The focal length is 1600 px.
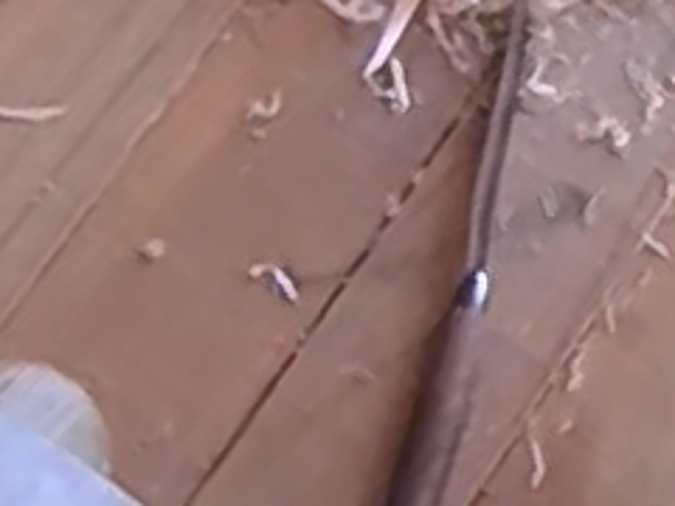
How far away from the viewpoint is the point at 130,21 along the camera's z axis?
61.8 centimetres

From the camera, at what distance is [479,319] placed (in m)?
0.569

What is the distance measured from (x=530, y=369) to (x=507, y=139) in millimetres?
87

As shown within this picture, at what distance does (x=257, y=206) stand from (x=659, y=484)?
0.179 m

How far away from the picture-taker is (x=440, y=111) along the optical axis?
60.1 cm

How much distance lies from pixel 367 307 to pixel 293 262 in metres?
0.032

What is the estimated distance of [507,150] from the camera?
23.26 inches

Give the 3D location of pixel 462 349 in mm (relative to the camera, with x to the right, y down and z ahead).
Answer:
(44, 34, 564)

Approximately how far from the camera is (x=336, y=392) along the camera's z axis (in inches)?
22.72

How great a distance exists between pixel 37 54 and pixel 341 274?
145 mm

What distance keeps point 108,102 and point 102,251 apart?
57mm

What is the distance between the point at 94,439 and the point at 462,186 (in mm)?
171

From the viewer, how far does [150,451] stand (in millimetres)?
577

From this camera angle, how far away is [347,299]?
58.7cm

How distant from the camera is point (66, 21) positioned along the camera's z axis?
0.621m

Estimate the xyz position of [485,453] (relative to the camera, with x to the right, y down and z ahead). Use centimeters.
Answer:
(5.3, 7.2, 56.9)

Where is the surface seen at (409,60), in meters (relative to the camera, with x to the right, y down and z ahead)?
(0.027, -0.073, 0.607)

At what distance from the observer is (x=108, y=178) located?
23.89 inches
